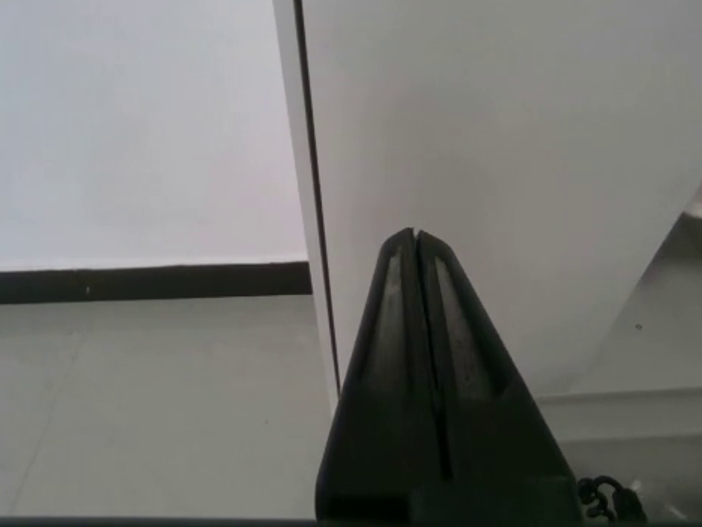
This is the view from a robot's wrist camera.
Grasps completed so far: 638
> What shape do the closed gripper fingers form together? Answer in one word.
Triangle
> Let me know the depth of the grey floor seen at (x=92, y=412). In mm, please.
762
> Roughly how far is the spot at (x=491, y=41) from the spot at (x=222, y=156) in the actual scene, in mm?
495
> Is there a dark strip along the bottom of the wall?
Yes, there is a dark strip.
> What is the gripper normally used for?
It is used for grasping and holding objects.
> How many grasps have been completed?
638 grasps
